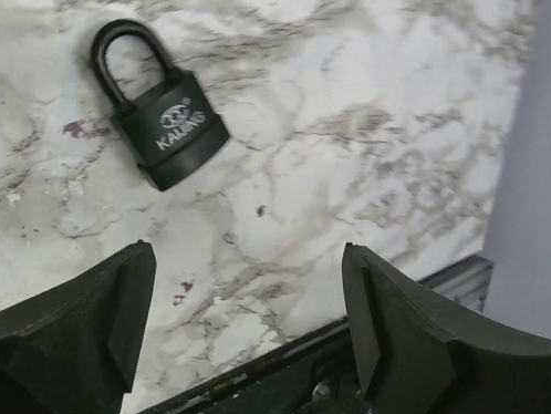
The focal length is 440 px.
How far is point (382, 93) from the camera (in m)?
0.396
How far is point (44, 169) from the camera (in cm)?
22.8
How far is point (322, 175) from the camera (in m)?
0.373
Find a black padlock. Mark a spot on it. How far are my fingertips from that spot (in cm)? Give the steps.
Where the fingertips would meet: pixel (247, 255), depth: about 14.9 cm
Black padlock: pixel (170, 127), depth: about 23.9 cm
Forward = object depth - fingertip depth = 23.9 - 14.9 = 9.0 cm
Right of the fingertips: about -4.6 cm
Down from the fingertips: about -5.9 cm
Distance = sqrt(forward^2 + right^2 + down^2) = sqrt(9.0^2 + (-4.6)^2 + (-5.9)^2) = 11.7 cm
